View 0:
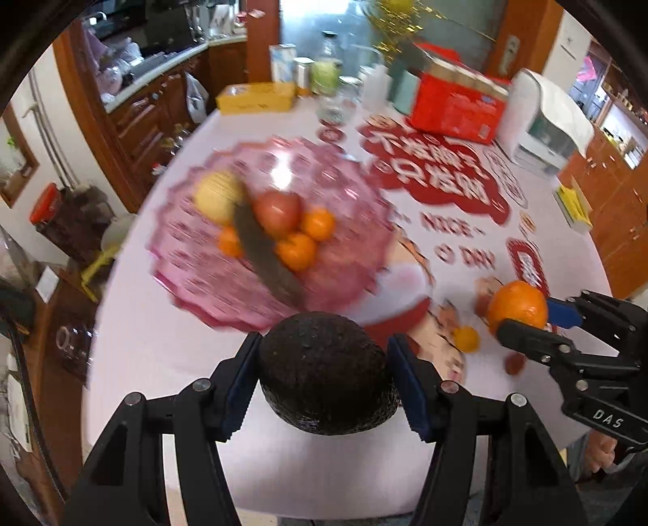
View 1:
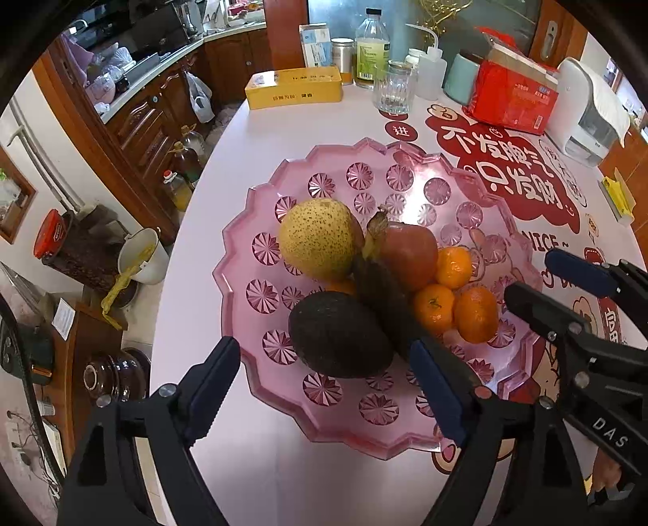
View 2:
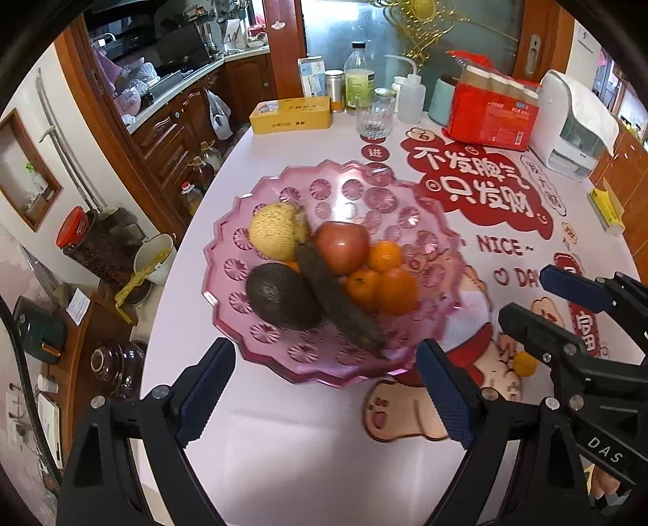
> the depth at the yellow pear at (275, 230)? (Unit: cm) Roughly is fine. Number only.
24
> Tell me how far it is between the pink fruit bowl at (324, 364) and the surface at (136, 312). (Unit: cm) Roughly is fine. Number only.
139
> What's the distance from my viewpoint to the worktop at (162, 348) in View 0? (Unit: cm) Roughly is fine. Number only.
24
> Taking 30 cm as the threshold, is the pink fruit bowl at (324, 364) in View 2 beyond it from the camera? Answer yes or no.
No
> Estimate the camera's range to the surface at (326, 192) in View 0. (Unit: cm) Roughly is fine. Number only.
33
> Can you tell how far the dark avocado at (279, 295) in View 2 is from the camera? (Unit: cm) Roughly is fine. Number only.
22
